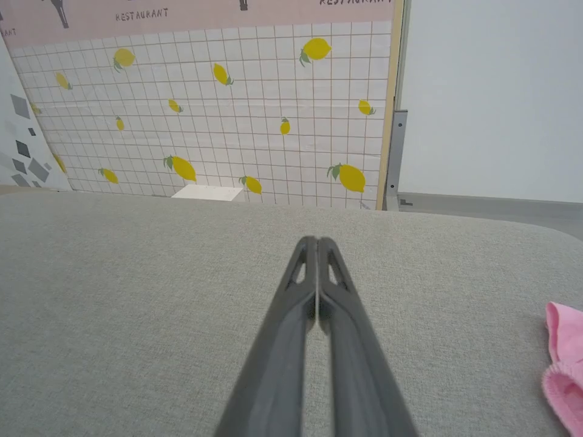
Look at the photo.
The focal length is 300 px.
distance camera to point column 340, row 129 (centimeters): 78
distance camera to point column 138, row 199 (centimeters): 49
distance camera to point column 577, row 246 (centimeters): 35
